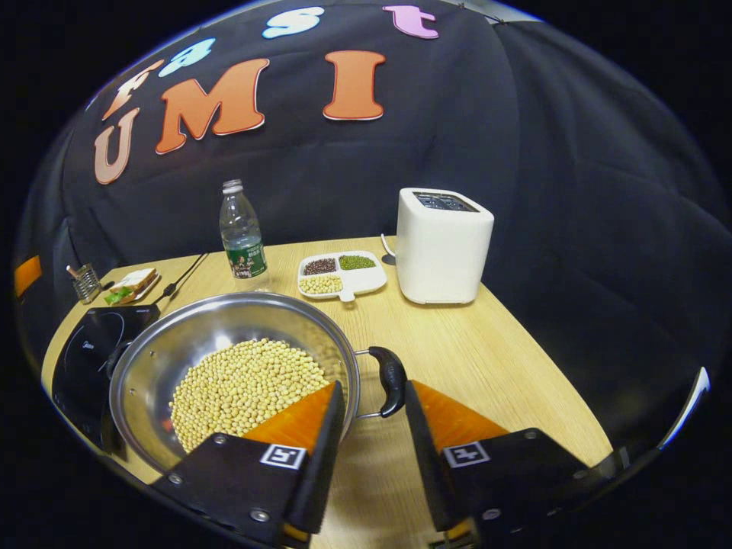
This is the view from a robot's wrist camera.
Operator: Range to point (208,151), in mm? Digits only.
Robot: 490
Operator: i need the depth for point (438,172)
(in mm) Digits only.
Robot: 639
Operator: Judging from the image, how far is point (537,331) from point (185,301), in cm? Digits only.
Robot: 99.1
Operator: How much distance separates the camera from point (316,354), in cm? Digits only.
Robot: 24.8
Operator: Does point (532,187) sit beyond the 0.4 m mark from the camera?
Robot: Yes.
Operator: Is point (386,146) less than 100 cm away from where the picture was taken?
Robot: Yes.
